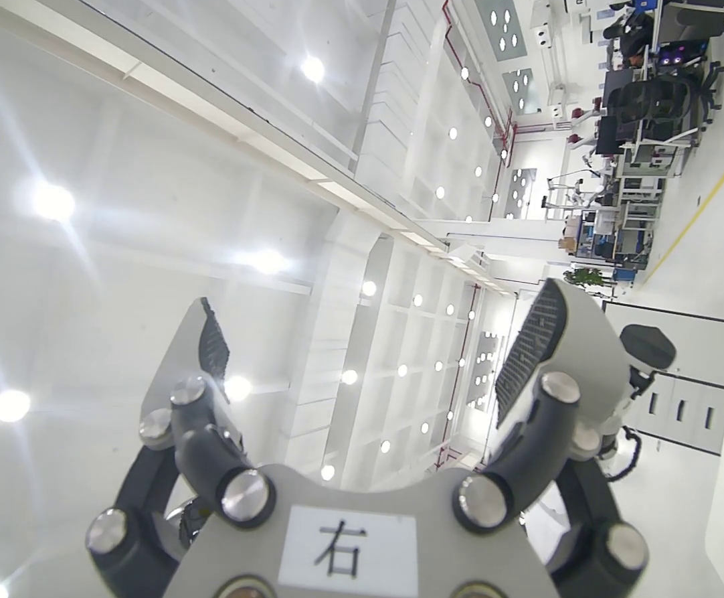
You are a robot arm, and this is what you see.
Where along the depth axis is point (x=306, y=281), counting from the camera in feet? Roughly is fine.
15
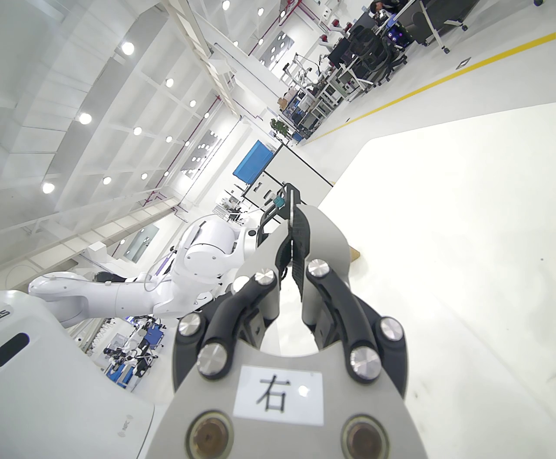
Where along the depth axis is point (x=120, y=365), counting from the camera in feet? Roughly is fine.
13
